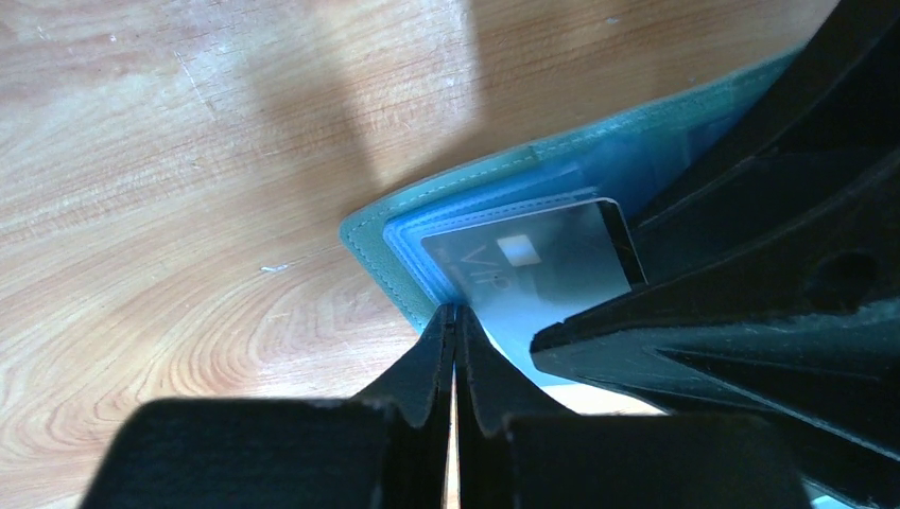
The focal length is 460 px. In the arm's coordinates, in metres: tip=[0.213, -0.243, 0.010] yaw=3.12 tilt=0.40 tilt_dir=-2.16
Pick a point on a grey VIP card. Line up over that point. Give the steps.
Grey VIP card: pixel (533, 265)
Spot straight below the gripper: (450, 303)
Gap right in the picture ~ 0.018 m
Gap up in the picture ~ 0.026 m
Picture right, in the arm's axes = (cos(yaw), sin(yaw)) = (cos(3.12), sin(3.12)) = (-1.000, 0.022)
Picture up, in the arm's axes = (-sin(yaw), cos(yaw)) = (-0.022, -1.000)
Move = gap right * picture right + gap up * picture up = 0.018 * (-1.000, 0.022) + 0.026 * (-0.022, -1.000) = (-0.019, -0.026) m
New position = tip + move = (0.213, -0.243) + (-0.019, -0.026) = (0.194, -0.269) m
Length of the move = sqrt((-0.019)**2 + (-0.026)**2) = 0.032 m
Lined up to begin with (within 0.02 m)? 0.032 >= 0.02, so no
